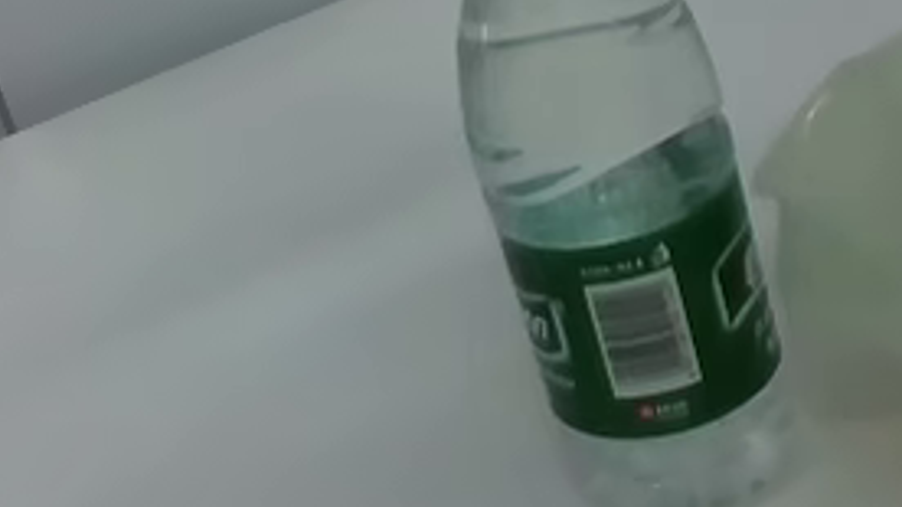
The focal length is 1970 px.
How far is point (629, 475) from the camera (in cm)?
47.7
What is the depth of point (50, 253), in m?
0.738
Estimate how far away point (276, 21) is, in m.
0.918
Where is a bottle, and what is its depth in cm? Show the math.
Pixel: (622, 214)
Endpoints: (479, 181), (725, 116)
Apparent size = sqrt((725 - 479)**2 + (181 - 116)**2) = 254 px
Actual size ~ 5.9 cm
Distance from the camera = focal length * actual size / apparent size = 1970 * 5.9 / 254 = 45.8 cm
